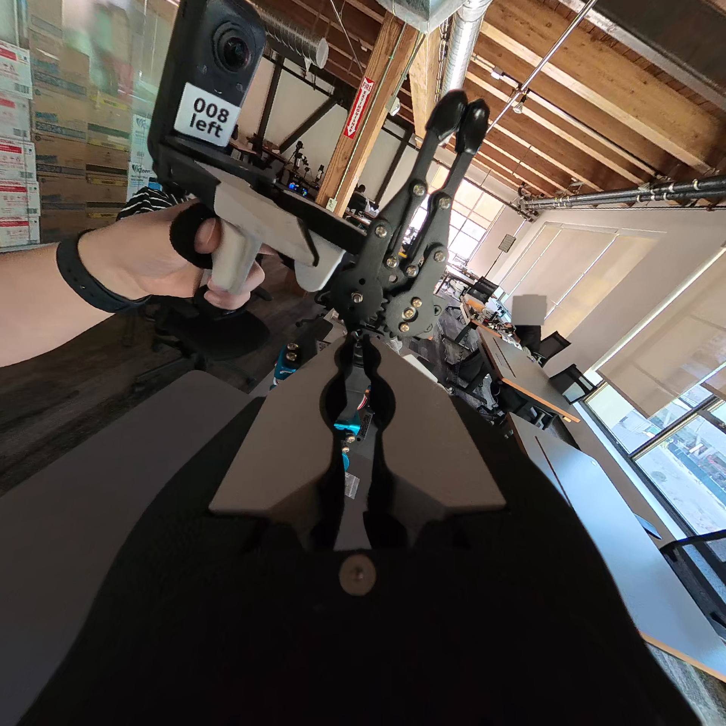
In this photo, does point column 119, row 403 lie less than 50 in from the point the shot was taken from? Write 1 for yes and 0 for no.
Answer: 0
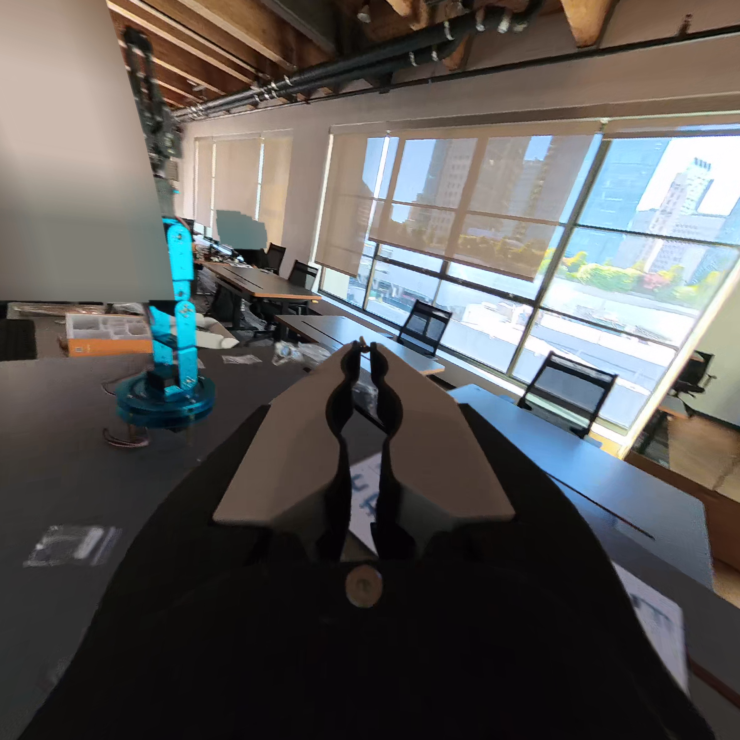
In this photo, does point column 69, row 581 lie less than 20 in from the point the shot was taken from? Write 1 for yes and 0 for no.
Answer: 1
